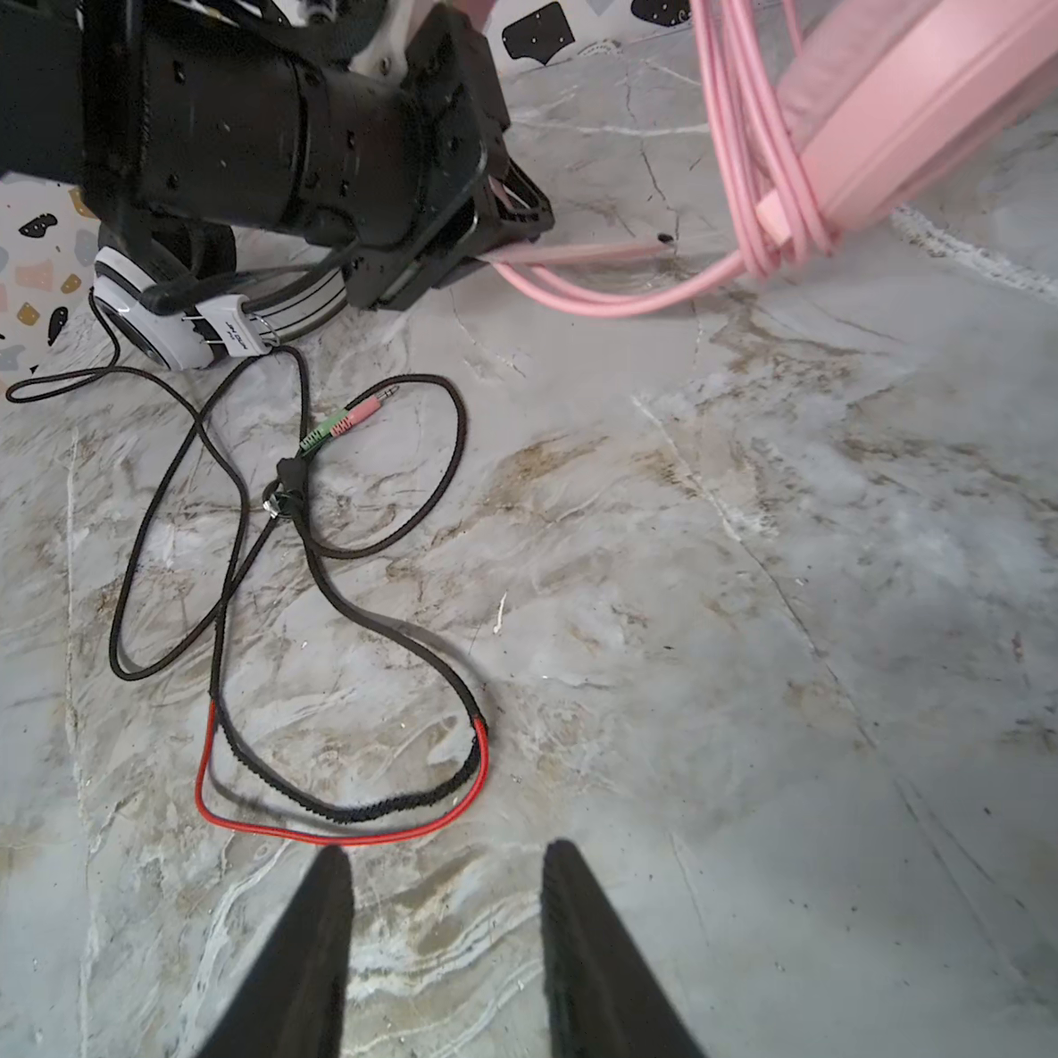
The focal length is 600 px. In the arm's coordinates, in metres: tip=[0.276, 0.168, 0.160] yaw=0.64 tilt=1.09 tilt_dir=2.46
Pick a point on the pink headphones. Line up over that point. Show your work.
Pink headphones: pixel (903, 139)
Going straight down, the gripper lands at: (627, 907)
Error right in the image ~ 0.121 m
Error up in the image ~ 0.154 m
Image right, in the arm's axes = (cos(yaw), sin(yaw)) = (cos(0.64), sin(0.64)) = (0.802, 0.597)
Image up, in the arm's axes = (-sin(yaw), cos(yaw)) = (-0.597, 0.802)
Move = error right * image right + error up * image up = 0.121 * (0.802, 0.597) + 0.154 * (-0.597, 0.802) = (0.005, 0.196) m
New position = tip + move = (0.276, 0.168) + (0.005, 0.196) = (0.281, 0.364) m
Distance to move = sqrt(0.005**2 + 0.196**2) = 0.196 m
Lined up to begin with (within 0.02 m)? 0.196 >= 0.02, so no
